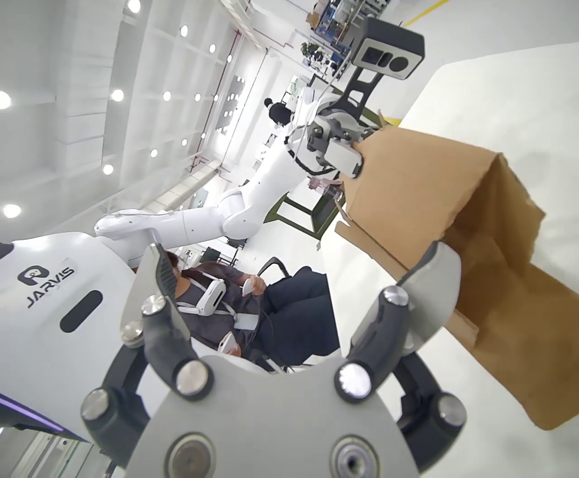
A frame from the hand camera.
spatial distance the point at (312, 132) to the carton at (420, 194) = 139 mm
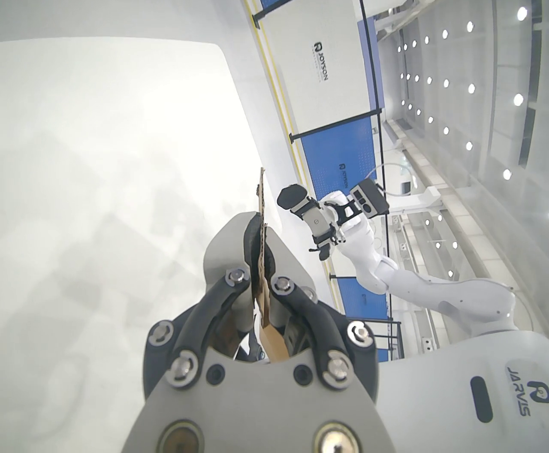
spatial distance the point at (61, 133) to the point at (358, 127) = 3142 mm
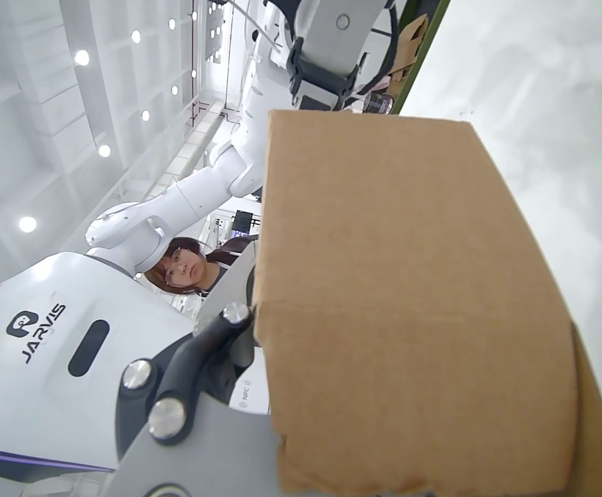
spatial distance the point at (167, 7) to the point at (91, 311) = 7083 mm
